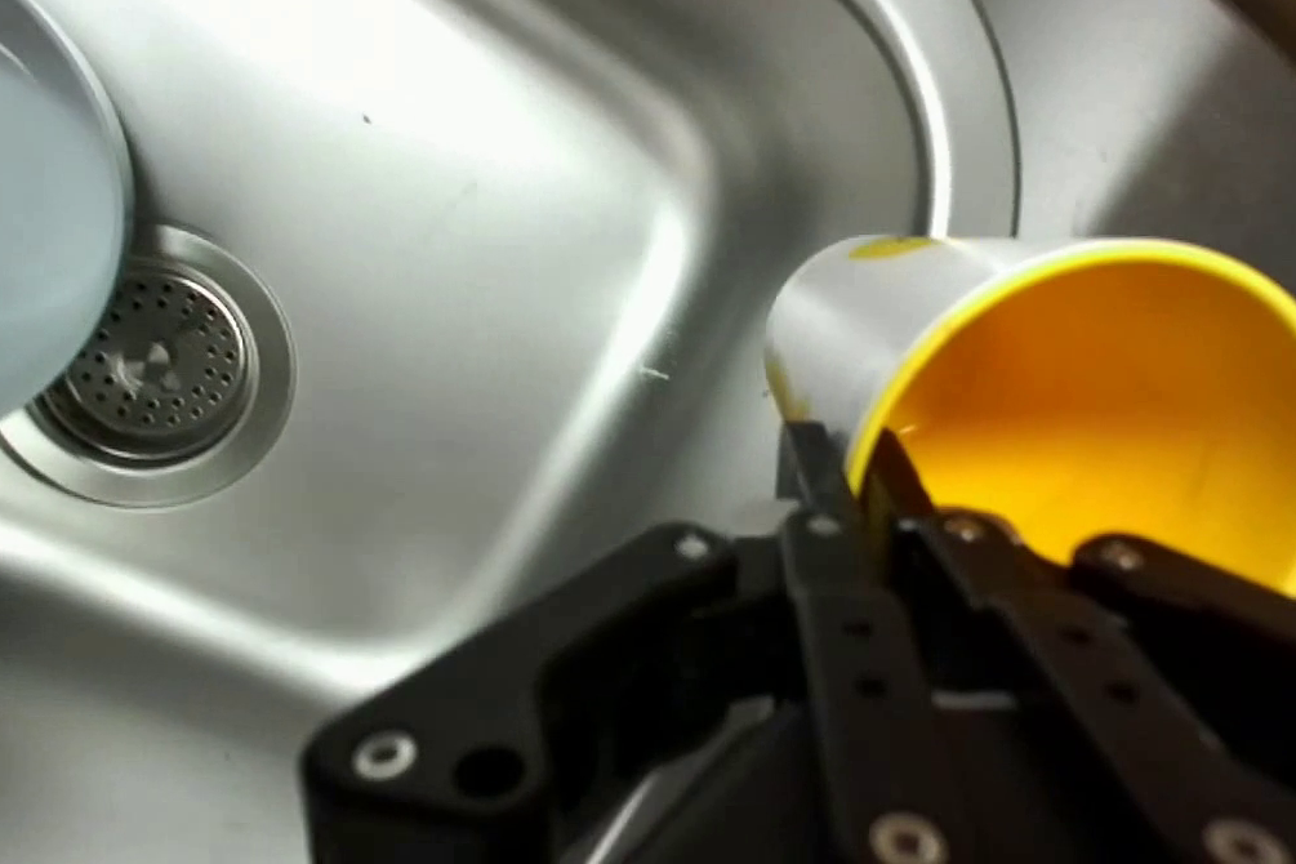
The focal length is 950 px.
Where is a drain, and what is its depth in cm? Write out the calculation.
Pixel: (146, 397)
Endpoints: (108, 456), (216, 291)
Apparent size = √((216 − 108)² + (456 − 291)²) = 197 px
True size ≈ 8.2 cm
Depth = focal length × true size ÷ apparent size = 950 × 8.2 ÷ 197 = 39.5 cm
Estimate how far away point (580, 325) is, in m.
0.423
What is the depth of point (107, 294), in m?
0.334
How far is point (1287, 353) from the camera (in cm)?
15.9
